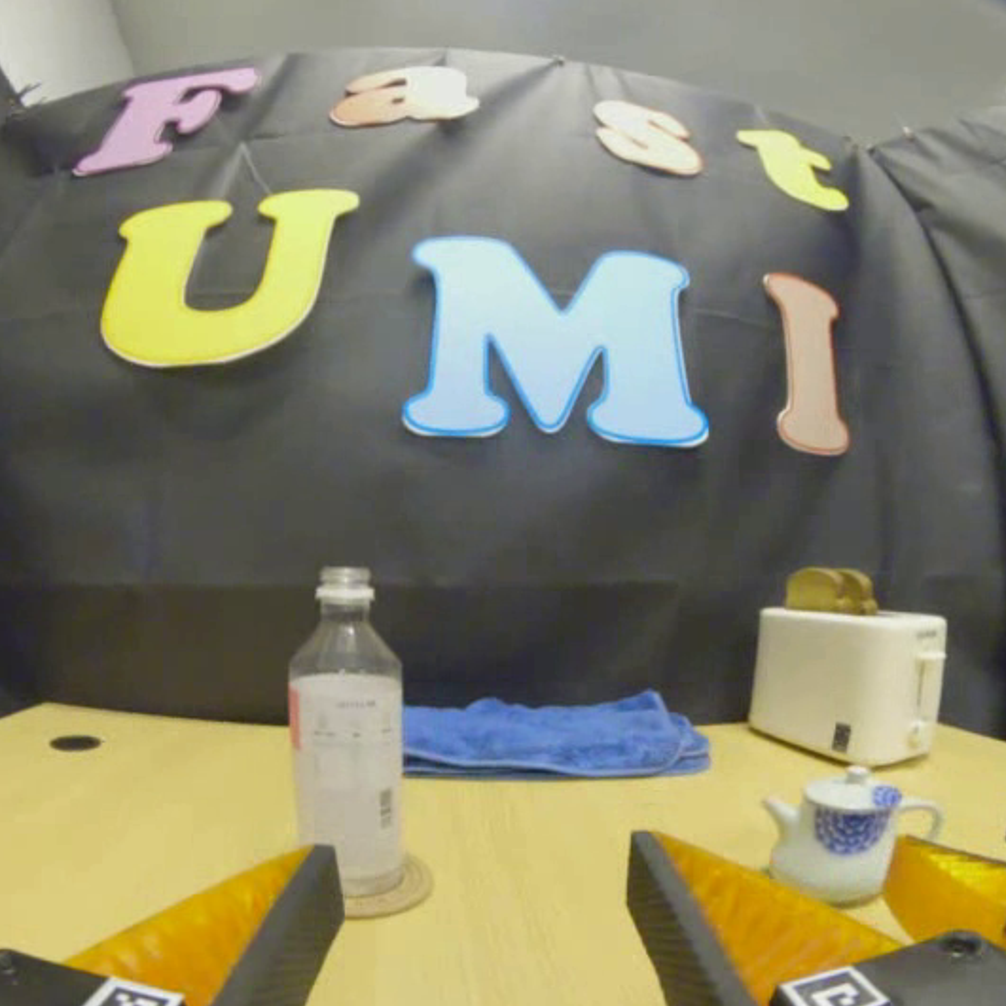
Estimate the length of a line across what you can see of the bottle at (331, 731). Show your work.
Physical span ≈ 5.9 cm
Edges: (293, 732), (401, 730)
Span in the image = √((401 − 293)² + (732 − 730)²) = 108 px
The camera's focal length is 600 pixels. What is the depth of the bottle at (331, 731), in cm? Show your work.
Depth = focal length × physical span ÷ span in the image = 600 × 5.9 ÷ 108 = 32.8 cm
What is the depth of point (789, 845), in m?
0.278
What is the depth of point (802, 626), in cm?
61.9
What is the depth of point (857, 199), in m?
0.770
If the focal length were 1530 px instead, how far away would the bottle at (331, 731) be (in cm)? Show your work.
Depth = focal length × physical span ÷ span in the image = 1530 × 5.9 ÷ 108 = 83.6 cm
